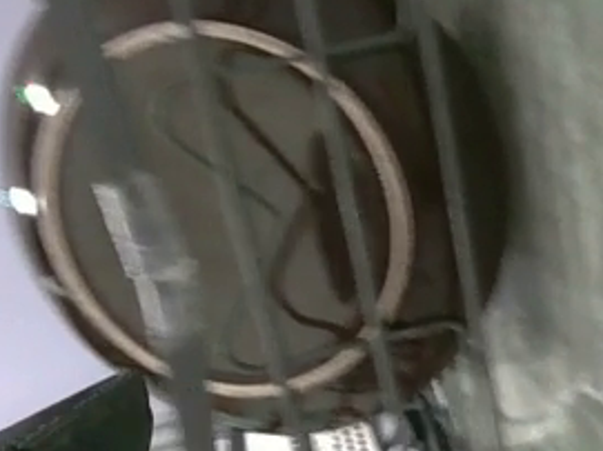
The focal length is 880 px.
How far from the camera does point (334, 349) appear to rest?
0.251 metres

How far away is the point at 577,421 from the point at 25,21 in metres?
0.420

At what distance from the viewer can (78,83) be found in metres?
0.183

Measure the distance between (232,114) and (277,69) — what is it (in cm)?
1.6

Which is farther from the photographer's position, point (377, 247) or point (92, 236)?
point (92, 236)

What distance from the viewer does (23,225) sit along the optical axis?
0.277 metres

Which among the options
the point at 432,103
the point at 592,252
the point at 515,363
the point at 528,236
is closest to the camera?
the point at 592,252

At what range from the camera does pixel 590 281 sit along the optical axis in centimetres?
21.0

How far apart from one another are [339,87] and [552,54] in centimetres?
5.4

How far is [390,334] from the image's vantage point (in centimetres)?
24.5

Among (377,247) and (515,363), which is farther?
(515,363)

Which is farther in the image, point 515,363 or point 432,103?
point 515,363

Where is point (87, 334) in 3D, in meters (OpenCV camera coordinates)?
(-0.066, 0.034, 0.282)

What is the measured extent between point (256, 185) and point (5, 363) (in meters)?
0.501

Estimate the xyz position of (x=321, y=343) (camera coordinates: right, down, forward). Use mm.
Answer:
(6, 34, 252)

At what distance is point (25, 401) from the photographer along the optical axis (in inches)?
27.66

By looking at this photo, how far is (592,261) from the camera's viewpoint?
20.5 centimetres

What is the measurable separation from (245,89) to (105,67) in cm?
5.4

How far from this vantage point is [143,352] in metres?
0.273

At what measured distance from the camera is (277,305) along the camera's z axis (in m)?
0.249

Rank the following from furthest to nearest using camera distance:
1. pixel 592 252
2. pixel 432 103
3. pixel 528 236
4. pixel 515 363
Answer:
1. pixel 515 363
2. pixel 528 236
3. pixel 432 103
4. pixel 592 252

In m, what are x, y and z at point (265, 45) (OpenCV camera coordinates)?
(-0.008, -0.045, 0.228)

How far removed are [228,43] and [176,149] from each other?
1.24 inches
